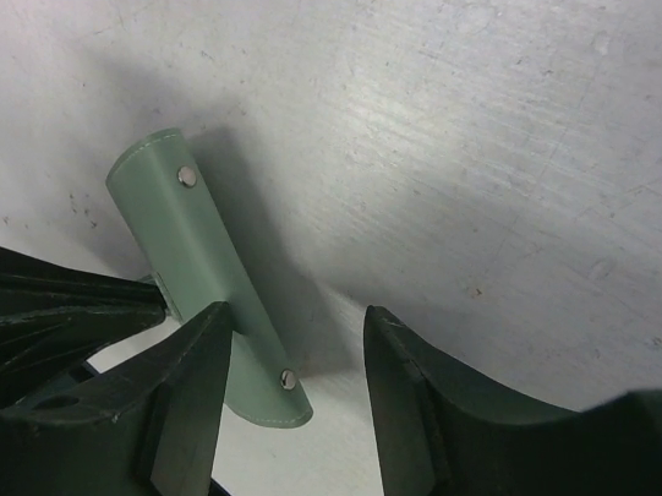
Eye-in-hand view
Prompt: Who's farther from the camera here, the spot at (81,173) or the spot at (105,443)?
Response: The spot at (81,173) lies farther out.

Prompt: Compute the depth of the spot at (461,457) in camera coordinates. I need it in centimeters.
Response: It's 6 cm away.

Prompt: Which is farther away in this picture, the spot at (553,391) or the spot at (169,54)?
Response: The spot at (169,54), by depth.

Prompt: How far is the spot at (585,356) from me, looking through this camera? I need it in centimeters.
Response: 13 cm or so.

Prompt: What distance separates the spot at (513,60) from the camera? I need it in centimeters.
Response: 11 cm.

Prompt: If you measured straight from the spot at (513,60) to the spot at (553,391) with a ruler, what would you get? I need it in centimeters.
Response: 9 cm or so.

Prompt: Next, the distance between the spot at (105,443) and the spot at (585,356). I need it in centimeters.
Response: approx 12 cm

